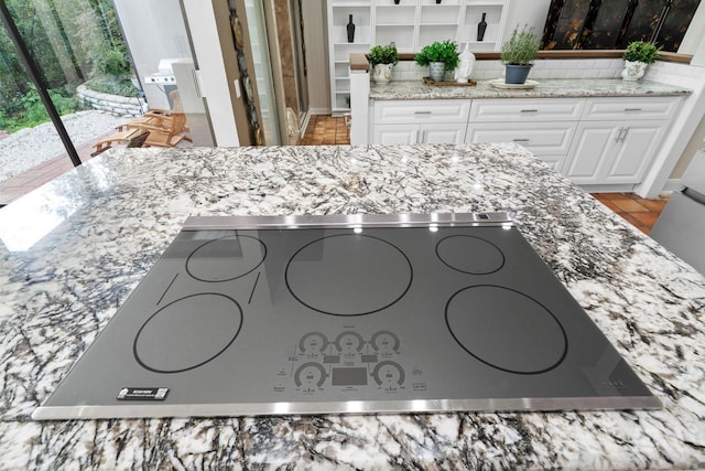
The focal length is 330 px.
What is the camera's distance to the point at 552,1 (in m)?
4.43

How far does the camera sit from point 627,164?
279 centimetres

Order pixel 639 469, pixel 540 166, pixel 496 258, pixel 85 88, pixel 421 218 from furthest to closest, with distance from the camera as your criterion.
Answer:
1. pixel 85 88
2. pixel 540 166
3. pixel 421 218
4. pixel 496 258
5. pixel 639 469

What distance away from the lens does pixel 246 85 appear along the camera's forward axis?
6.77 feet

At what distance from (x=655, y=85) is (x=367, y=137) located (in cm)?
239

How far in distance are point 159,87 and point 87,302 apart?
3.44 m

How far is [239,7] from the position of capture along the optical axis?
1994 mm

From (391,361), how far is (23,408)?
1.59ft

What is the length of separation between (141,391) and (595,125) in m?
3.26

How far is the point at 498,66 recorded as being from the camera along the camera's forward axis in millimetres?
2885

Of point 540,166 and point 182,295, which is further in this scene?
point 540,166

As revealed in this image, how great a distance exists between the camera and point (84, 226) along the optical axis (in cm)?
82

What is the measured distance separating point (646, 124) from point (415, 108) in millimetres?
1840

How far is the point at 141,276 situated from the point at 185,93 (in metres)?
2.45

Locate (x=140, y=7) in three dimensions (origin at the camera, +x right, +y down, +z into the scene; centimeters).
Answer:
(-168, -180, 262)

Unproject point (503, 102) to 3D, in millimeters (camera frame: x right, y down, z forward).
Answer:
(1156, -1017, 2523)

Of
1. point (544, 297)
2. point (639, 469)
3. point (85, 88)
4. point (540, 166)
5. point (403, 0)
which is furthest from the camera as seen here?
point (403, 0)

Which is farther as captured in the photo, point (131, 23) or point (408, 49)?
point (408, 49)

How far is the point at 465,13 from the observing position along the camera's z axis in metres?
4.71

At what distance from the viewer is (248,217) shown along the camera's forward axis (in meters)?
0.83

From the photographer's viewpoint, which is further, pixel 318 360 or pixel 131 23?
pixel 131 23

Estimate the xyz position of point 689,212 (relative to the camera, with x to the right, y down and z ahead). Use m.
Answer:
(1.23, -0.08, 1.21)

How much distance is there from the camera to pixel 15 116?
5.93 ft
